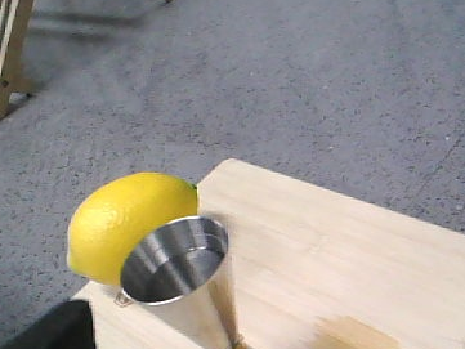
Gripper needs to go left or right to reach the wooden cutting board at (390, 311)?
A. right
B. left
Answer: A
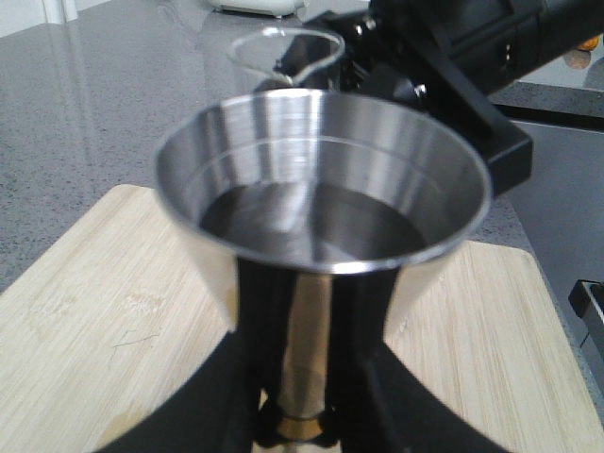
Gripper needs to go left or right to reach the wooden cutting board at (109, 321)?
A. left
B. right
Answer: A
